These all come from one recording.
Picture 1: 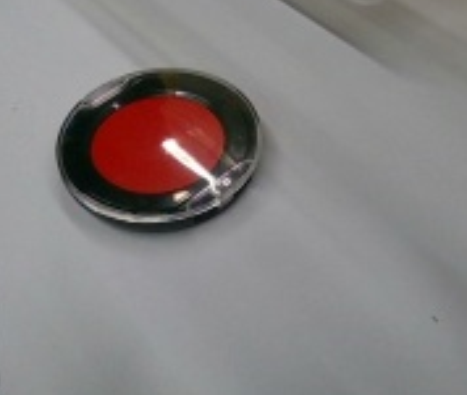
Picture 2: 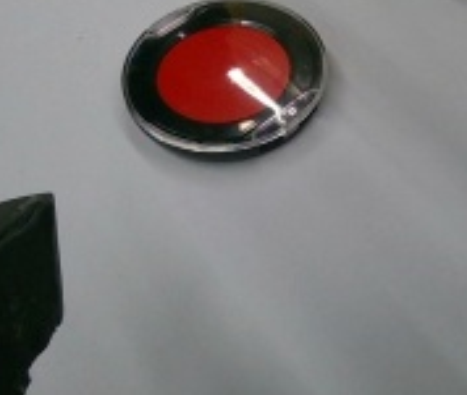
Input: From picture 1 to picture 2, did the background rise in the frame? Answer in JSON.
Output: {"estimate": "yes"}
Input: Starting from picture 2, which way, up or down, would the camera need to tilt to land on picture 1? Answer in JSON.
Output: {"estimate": "up"}
